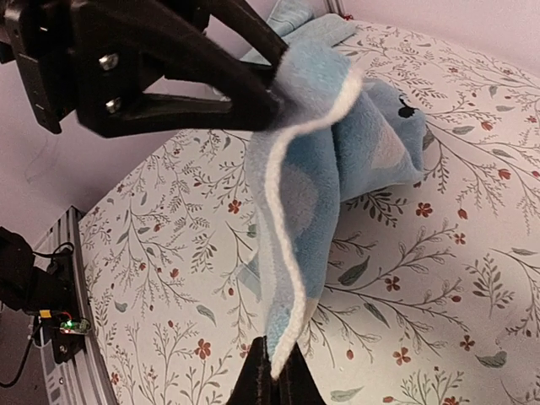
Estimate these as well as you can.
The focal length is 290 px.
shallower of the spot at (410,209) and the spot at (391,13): The spot at (410,209).
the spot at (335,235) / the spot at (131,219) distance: 11.6 inches.
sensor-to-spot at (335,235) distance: 10.5 inches.
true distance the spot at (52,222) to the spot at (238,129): 23.6 inches.
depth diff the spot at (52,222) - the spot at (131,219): 3.8 inches.
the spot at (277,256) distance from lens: 3.5 inches.
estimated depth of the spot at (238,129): 3.9 inches.
